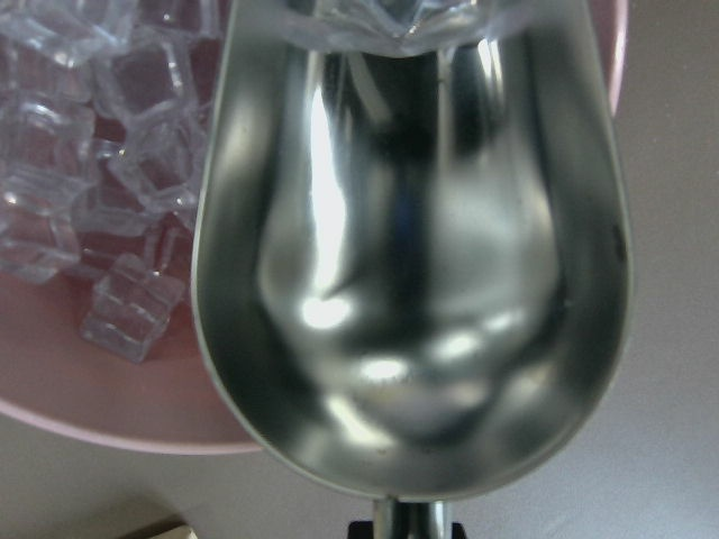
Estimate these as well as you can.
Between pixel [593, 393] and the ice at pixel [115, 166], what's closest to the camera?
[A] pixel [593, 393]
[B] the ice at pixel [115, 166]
A
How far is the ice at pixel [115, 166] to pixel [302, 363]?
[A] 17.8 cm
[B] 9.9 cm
B
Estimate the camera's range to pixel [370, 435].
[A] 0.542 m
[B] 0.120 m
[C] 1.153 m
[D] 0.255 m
B
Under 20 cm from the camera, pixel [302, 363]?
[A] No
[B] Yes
B
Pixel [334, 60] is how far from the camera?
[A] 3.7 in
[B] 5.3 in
B
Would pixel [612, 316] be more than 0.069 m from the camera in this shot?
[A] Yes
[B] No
A
